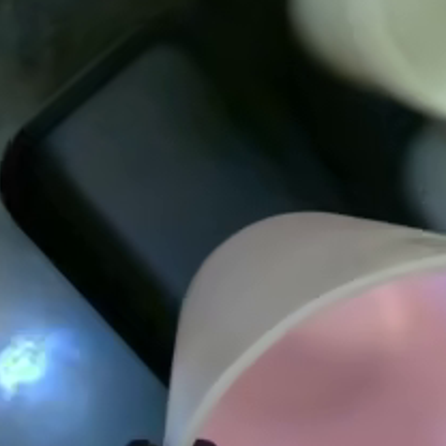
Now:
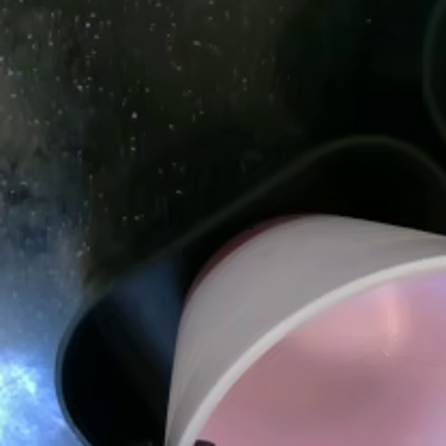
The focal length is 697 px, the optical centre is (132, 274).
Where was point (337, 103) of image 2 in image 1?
[188, 7]
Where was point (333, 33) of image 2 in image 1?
out of view
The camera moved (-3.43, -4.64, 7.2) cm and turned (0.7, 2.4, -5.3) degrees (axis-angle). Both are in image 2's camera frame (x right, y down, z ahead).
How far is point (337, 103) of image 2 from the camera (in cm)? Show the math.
Match in image 1: (188, 7)
Lens distortion: small
Without the rotation = (188, 7) rotated by (-0.7, -2.4, 5.3) degrees = (182, 22)
Parallax in x = 182 - 337 = -155 px
Pixels from centre = 182 - 132 = 50 px
Depth = (focal length · move right - pixels from centre · move ahead) / parallax = (697 · (-3.43) - 50 · 7.2) / (-155) = (-2390.71 - 360) / (-155) = -2750.71 / (-155) = 17.7 cm
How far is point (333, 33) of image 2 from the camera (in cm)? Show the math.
Match in image 1: out of view, so can't triangulate
Depth ≈ 17.2 cm
